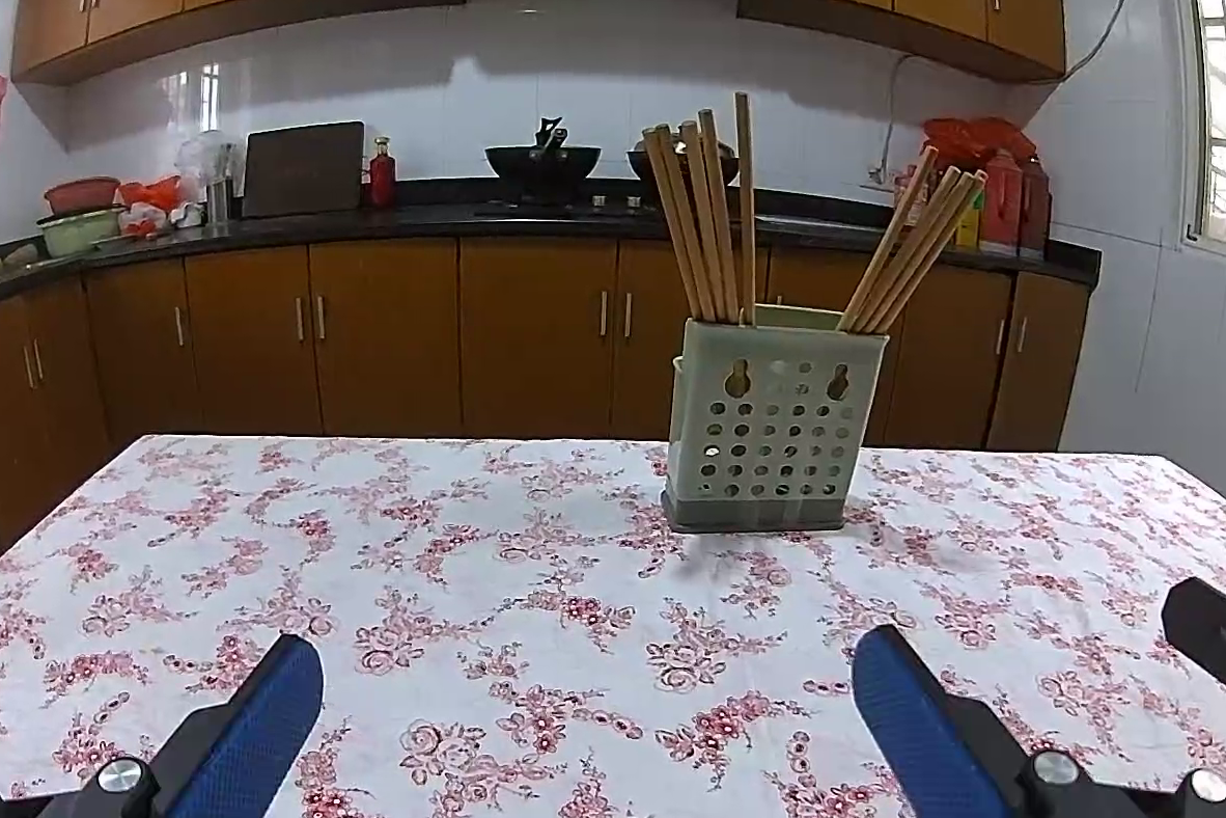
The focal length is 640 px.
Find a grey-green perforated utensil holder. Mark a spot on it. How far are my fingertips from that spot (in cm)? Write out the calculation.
Where the fingertips would meet: pixel (586, 620), depth ≈ 13.1 cm
Grey-green perforated utensil holder: pixel (772, 403), depth ≈ 39.1 cm
Forward = object depth − fingertip depth = 39.1 − 13.1 = 26.0 cm
Right of the fingertips ≈ 11.6 cm
Down from the fingertips ≈ -6.6 cm
Total distance = √(forward² + right² + down²) = √(26.0² + 11.6² + (-6.6)²) = 29.2 cm
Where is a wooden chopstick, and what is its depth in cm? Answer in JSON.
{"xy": [892, 239], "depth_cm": 33.2}
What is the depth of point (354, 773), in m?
0.228
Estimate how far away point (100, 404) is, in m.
1.495
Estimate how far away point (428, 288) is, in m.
1.474
